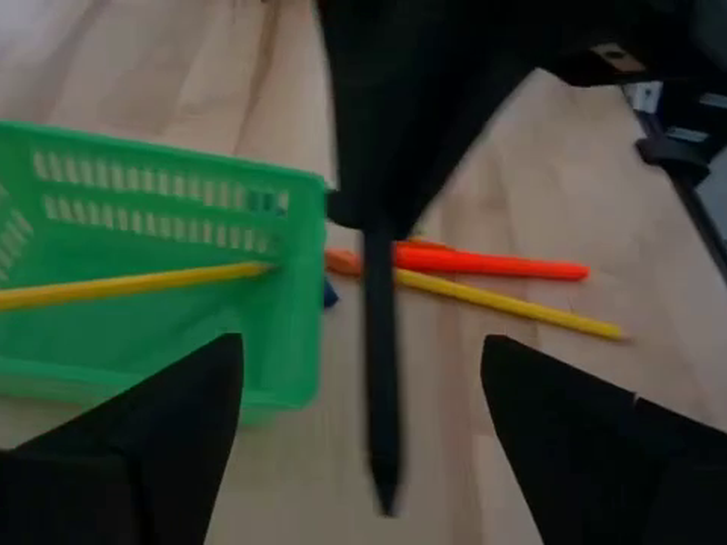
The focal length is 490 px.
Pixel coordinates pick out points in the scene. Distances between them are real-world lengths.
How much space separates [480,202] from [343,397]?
0.571 ft

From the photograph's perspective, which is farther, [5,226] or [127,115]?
[127,115]

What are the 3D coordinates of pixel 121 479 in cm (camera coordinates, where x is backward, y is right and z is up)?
(-5.3, -2.7, -2.3)

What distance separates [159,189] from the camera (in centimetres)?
22.6

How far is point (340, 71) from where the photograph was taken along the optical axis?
4.76 inches

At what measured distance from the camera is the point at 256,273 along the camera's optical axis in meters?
0.245

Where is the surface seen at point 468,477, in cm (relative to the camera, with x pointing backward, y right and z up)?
(-21.8, 4.6, -9.0)

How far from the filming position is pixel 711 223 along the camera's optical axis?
381mm

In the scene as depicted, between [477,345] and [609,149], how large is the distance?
251 mm

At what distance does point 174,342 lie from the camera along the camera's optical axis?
0.219 metres

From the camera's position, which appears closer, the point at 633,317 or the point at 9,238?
the point at 9,238

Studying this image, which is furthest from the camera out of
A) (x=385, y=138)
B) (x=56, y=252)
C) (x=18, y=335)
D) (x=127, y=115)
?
(x=127, y=115)

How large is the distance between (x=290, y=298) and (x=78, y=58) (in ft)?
0.835

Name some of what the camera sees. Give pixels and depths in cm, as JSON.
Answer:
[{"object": "green bin", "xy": [127, 329], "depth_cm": 21.7}, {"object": "yellow pencil", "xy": [523, 308], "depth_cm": 28.0}, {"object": "orange marker", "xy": [491, 265], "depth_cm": 29.3}]

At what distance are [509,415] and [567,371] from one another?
0.051ft

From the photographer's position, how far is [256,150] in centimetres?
31.1

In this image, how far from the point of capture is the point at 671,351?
0.294m

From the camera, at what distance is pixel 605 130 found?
16.99 inches
